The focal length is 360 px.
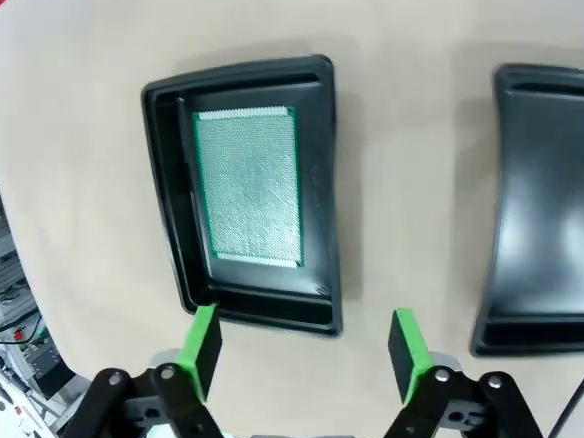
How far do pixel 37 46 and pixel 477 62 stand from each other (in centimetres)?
42.2

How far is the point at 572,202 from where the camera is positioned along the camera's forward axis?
18.4 cm

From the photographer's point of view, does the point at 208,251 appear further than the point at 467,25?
Yes

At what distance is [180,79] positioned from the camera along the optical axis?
8.58 inches

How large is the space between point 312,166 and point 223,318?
0.140 m

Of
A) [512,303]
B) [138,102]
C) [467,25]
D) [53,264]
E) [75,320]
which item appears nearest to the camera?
[467,25]

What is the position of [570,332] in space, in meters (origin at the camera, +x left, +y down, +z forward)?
(-0.203, 0.083, 0.196)

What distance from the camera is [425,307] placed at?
25.0 centimetres

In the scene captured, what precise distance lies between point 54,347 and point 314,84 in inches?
66.92

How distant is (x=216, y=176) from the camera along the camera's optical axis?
0.878 ft

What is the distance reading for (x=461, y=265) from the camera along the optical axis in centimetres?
22.9

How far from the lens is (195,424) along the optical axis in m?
0.078

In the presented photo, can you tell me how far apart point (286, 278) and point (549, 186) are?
204 mm

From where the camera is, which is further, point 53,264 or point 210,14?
point 53,264

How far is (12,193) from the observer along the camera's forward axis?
395 millimetres

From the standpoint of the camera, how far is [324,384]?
1.019 feet

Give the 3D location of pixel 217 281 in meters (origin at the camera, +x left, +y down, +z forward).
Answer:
(0.065, 0.054, 0.306)

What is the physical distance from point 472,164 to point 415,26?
0.304 feet

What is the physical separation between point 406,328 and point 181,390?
0.078 metres

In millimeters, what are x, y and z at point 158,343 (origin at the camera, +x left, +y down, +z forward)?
(153, 141, 373)

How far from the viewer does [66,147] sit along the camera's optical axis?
321mm

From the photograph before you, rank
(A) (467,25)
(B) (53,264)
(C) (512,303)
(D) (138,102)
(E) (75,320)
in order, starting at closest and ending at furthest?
(A) (467,25) → (C) (512,303) → (D) (138,102) → (B) (53,264) → (E) (75,320)
